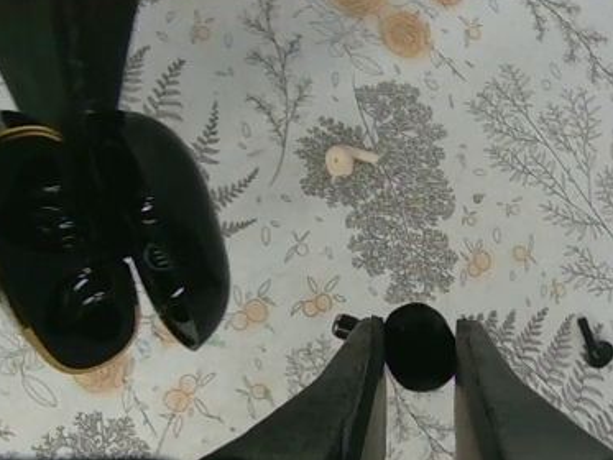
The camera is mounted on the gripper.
Q1. What's the depth of the point at [186, 421] in this frame?
A1. 15.1 inches

Q2. Is the point at [610, 258] at less than 10 inches from the camera?
A2. no

Q3. Which one is more in the foreground, the point at [56, 168] or the point at [313, 140]?
A3. the point at [56, 168]

Q4. What's the range from the camera to the point at [225, 206]?
A4. 15.7 inches

Q5. Tell me how far into the scene the point at [311, 50] sits, measured from the camera.
A5. 16.3 inches

Q6. Work out how far the point at [227, 48] is from the camera's viewpoint.
A6. 16.2 inches

Q7. What's the length of the vector from the point at [311, 50] to the point at [227, 48]?
A7. 1.8 inches

